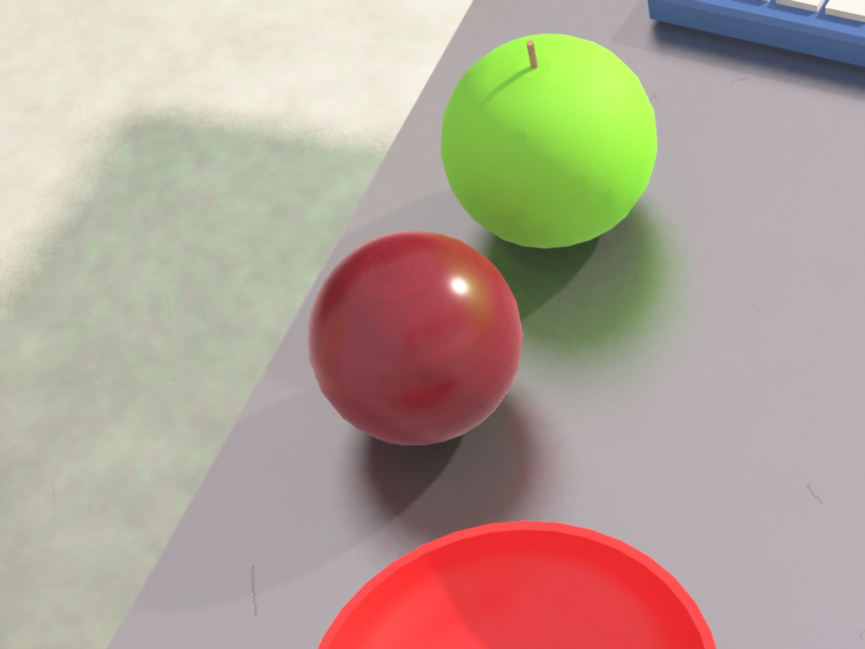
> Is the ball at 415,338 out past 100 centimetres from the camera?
no
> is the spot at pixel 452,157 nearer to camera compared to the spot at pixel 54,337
yes
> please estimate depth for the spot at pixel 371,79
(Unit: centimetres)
179.0 centimetres
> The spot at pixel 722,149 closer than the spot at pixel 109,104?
yes
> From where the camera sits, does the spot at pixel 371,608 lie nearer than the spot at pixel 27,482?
yes
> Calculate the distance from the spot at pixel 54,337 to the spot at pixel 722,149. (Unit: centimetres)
103.8 centimetres
